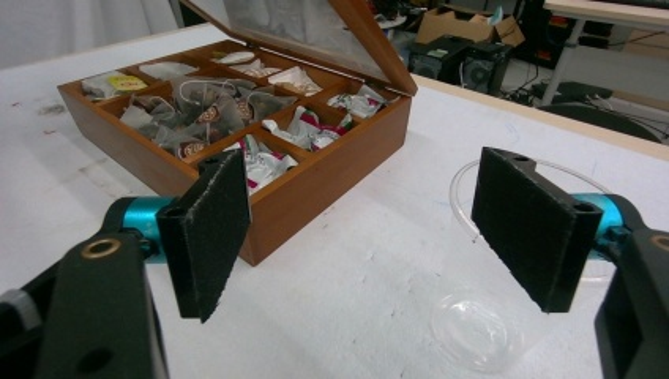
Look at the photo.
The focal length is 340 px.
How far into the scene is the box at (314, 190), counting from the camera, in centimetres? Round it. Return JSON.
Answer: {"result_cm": 24}
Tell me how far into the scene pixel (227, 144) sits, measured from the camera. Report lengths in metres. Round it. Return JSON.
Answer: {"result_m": 0.24}
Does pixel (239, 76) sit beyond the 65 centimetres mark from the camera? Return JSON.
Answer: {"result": false}
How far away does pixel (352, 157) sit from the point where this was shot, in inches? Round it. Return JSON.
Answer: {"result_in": 10}
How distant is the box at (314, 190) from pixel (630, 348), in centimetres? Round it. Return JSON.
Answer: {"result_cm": 19}
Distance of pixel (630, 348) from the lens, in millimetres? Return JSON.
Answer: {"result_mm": 62}
